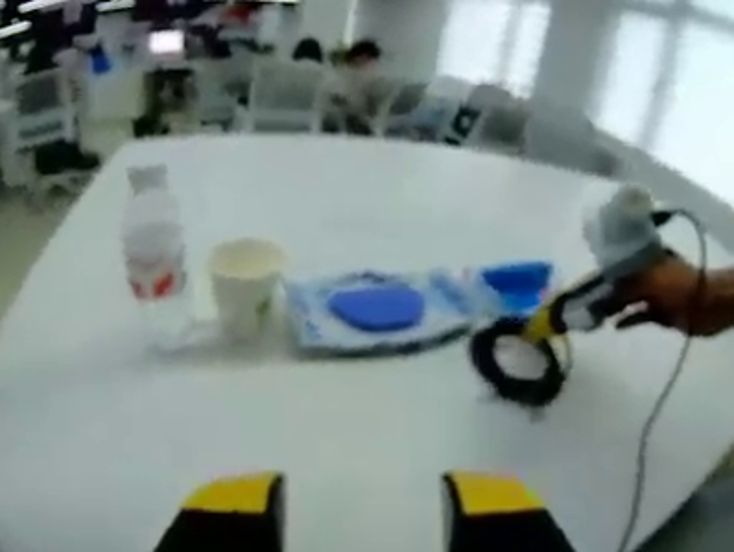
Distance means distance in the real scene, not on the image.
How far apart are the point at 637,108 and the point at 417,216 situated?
255.2cm

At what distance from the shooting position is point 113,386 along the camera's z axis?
28.3 centimetres

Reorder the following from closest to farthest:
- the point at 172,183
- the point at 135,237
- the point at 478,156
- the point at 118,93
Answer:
1. the point at 135,237
2. the point at 172,183
3. the point at 478,156
4. the point at 118,93

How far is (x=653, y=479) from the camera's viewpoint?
0.271 meters

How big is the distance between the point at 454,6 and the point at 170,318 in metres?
4.947

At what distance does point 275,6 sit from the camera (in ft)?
16.114

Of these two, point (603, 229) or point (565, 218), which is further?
point (565, 218)

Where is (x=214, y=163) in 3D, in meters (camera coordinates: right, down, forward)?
(-0.334, -0.255, 0.802)

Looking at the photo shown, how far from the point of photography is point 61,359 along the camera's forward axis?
0.957ft

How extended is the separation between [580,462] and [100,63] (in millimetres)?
5550

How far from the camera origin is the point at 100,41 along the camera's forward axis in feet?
11.194

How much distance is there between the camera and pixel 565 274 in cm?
60.6

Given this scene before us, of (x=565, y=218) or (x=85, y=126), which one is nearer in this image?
(x=565, y=218)

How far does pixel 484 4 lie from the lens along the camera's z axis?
3.383m

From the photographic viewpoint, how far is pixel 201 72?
259.1cm

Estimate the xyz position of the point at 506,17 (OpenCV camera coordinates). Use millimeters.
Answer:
(1386, -2632, 3148)

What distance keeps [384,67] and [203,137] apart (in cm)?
193.0

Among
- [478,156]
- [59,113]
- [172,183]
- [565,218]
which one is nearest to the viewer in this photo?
[172,183]

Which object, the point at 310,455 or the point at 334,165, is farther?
the point at 334,165

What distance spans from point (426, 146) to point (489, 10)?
3.406 m

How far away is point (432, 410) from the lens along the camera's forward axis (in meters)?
0.326

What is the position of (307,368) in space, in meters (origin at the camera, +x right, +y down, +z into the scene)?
(-0.055, 0.083, 0.347)

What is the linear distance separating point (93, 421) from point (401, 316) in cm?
31.7
